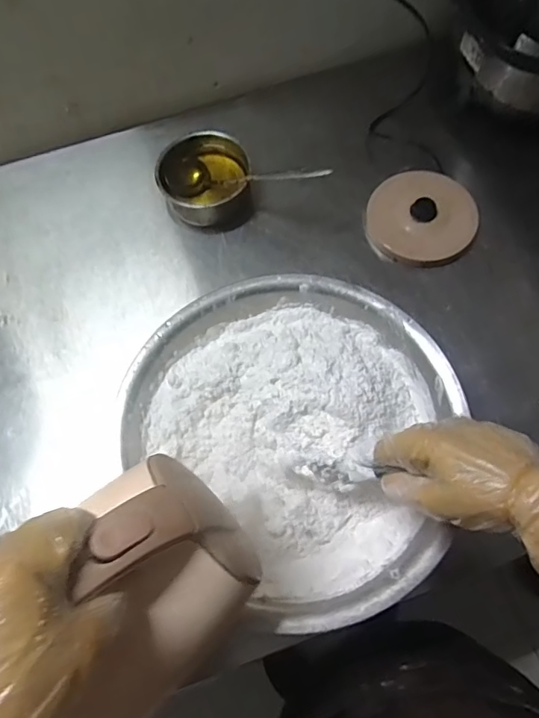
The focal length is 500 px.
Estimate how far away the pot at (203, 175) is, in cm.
73.2
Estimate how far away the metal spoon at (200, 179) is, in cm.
73.2
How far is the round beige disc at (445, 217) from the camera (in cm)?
71.3
